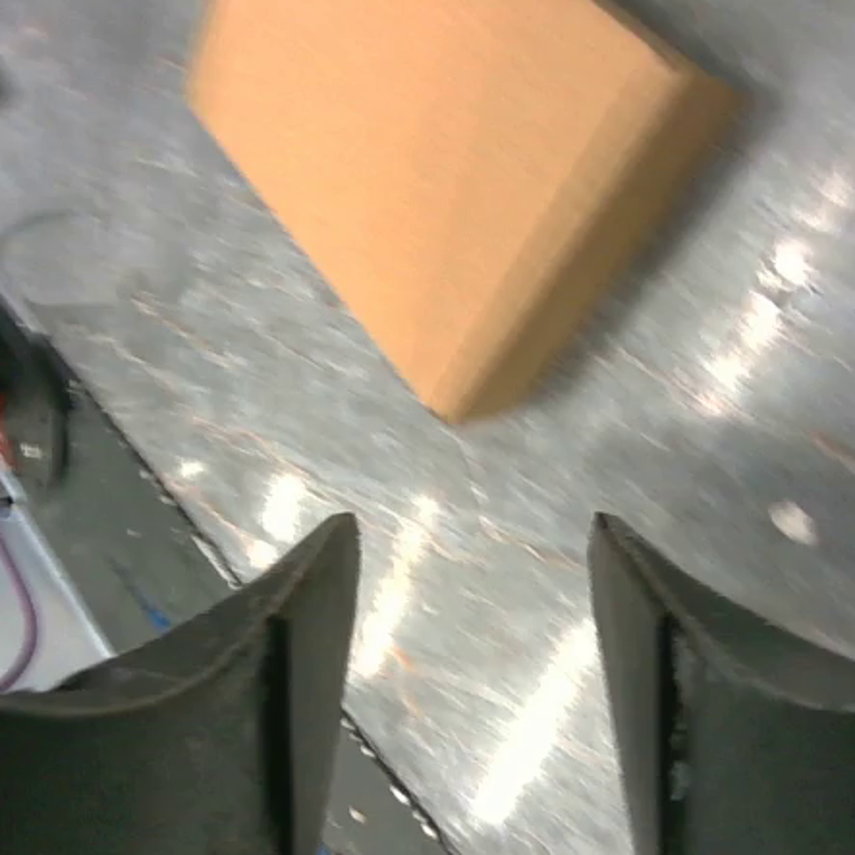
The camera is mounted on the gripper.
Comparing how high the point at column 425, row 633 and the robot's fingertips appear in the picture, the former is lower.
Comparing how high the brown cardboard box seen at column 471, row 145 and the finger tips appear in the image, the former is higher.
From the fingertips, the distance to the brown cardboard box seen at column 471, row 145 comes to 7.5cm.
